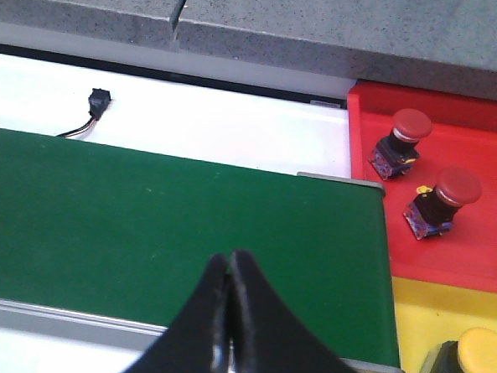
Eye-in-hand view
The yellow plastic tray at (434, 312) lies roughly 0.323 meters from the fingertips.
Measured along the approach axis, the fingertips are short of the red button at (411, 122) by 0.299 meters.
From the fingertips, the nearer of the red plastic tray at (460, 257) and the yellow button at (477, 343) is the yellow button.
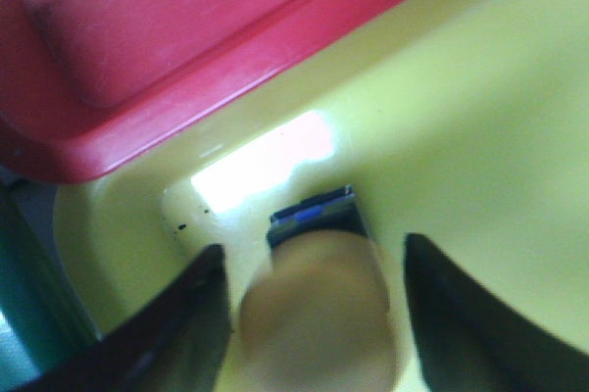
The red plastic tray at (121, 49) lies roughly 0.120 meters from the fingertips.
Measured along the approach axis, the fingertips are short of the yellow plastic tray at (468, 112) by 0.065 meters.
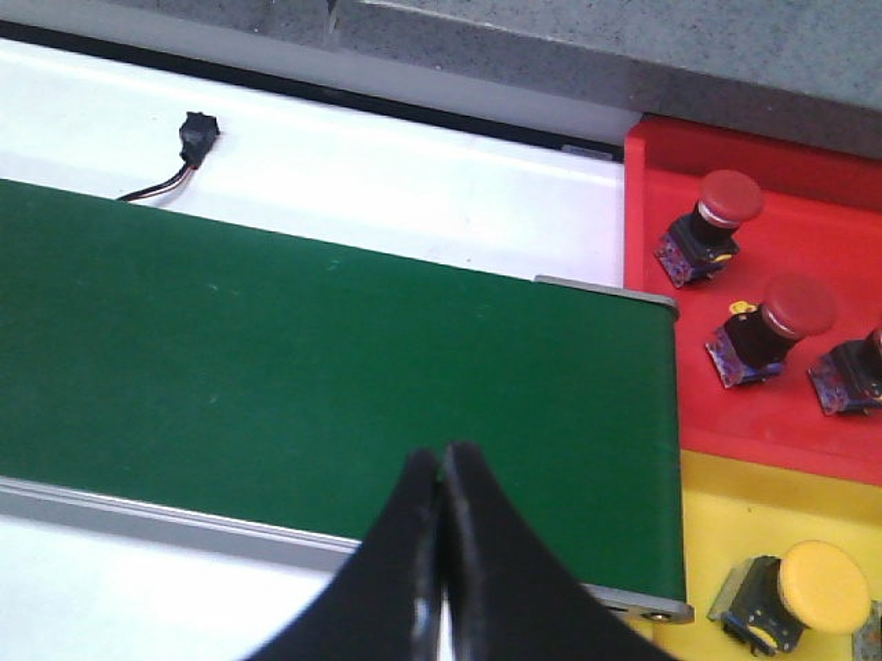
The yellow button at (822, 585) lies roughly 0.242 meters from the fingertips.
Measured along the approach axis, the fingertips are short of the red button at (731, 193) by 0.297 meters.
